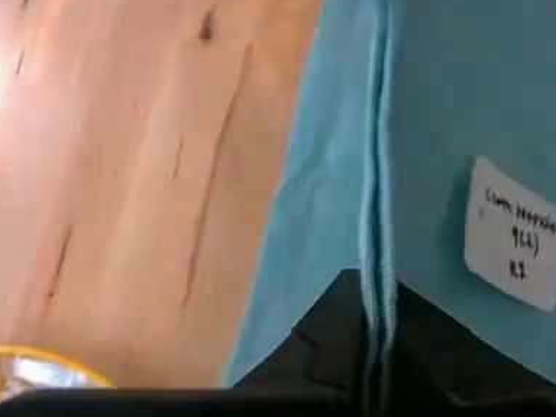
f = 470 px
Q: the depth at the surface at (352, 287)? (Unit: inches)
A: approximately 3.6in
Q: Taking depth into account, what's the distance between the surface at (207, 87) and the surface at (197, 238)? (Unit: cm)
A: approximately 7.6cm
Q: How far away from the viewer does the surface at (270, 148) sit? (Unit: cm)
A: approximately 21.6cm
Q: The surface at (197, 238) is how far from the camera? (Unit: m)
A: approximately 0.212m
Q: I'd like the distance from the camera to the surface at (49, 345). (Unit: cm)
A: approximately 21.4cm
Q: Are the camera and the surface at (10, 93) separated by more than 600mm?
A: no
